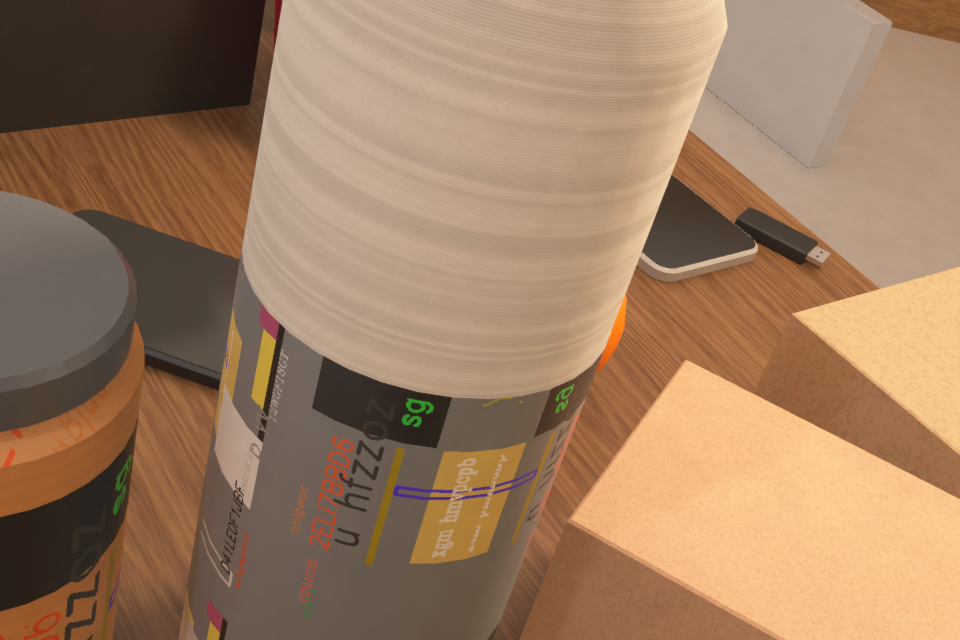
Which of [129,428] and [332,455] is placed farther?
[129,428]

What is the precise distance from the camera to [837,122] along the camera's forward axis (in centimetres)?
268.7

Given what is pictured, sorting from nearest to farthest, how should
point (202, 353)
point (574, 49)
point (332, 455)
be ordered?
1. point (574, 49)
2. point (332, 455)
3. point (202, 353)

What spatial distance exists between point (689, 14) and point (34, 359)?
0.148 metres

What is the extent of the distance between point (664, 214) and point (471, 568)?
0.385 metres

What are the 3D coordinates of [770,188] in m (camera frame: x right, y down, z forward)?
(0.597, -0.270, 2.621)

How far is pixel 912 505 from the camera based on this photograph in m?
0.380

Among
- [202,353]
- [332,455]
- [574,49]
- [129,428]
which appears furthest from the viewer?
[202,353]

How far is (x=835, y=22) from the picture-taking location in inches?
103.08

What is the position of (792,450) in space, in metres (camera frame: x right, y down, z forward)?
(0.095, 0.040, 0.387)

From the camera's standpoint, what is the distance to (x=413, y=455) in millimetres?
273

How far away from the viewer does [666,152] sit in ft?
0.820

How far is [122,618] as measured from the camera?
38.9 cm

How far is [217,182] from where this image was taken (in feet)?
1.950

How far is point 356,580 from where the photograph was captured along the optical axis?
0.972ft

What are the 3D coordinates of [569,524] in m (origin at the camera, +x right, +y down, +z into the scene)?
(0.024, 0.054, 0.339)

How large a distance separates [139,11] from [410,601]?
1.250ft

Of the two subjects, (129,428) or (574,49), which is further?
(129,428)

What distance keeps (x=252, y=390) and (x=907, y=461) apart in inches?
11.56

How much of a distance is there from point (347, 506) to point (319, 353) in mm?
39

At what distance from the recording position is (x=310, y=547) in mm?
293

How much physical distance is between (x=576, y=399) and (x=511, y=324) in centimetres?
4.1

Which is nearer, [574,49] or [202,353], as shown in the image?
[574,49]
